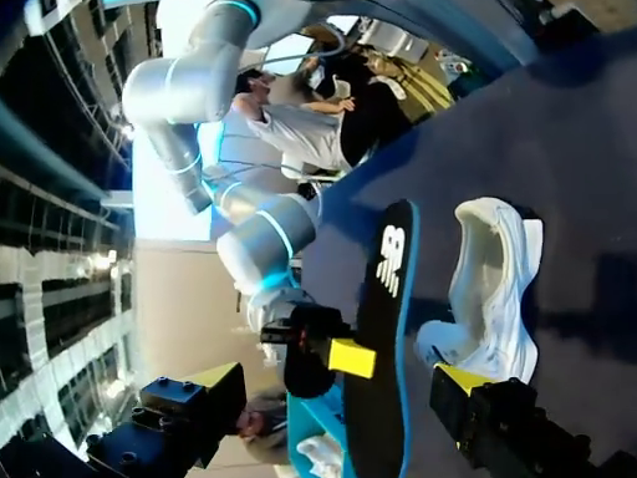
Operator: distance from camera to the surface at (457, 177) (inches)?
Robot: 15.7 in, roughly.
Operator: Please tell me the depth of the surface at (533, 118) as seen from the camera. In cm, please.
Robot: 25.4 cm or so.
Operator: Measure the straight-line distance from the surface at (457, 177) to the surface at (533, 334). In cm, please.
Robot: It's about 28.1 cm.
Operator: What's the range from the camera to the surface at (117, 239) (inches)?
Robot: Close to 199.3 in.
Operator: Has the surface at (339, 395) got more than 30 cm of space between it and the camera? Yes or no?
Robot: yes
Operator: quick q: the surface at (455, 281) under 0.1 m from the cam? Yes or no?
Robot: no
